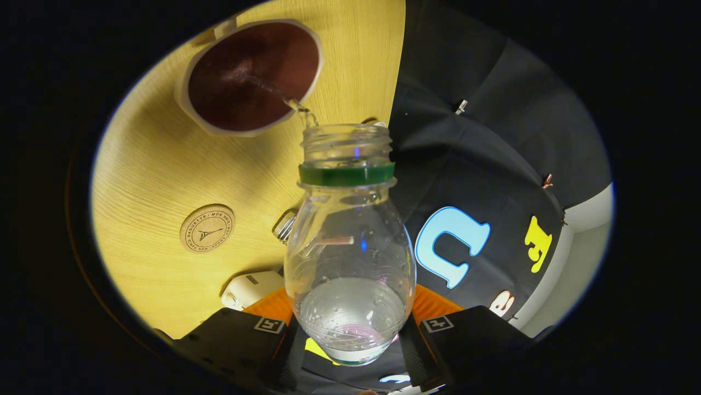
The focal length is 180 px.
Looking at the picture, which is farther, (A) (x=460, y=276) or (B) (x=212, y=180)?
(A) (x=460, y=276)

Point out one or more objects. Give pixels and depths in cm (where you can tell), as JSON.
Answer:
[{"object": "clear plastic bottle", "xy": [351, 258]}, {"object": "wooden table", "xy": [148, 164]}, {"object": "white cup", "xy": [252, 77]}, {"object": "round cork coaster", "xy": [207, 229], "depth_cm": 20.5}]

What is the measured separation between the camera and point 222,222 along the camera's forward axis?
232 mm

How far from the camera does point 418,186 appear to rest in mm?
707

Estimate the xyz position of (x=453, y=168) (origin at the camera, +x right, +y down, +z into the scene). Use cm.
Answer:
(44.7, -19.0, 72.2)

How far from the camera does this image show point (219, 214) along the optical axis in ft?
0.714

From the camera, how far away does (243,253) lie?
33.1 cm

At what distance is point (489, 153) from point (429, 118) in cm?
38.1

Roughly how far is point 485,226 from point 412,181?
1.321ft

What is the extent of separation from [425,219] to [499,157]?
1.966ft

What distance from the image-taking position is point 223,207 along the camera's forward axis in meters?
0.220

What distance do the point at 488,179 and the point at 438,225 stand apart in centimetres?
39.8

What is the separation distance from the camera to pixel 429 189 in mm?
699

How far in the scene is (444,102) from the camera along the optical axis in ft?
2.263

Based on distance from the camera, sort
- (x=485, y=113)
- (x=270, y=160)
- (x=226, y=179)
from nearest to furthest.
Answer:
(x=226, y=179) < (x=270, y=160) < (x=485, y=113)

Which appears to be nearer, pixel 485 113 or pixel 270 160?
pixel 270 160

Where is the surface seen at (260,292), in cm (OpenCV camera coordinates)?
(-21.5, 22.7, 32.2)

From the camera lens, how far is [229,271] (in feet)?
1.010
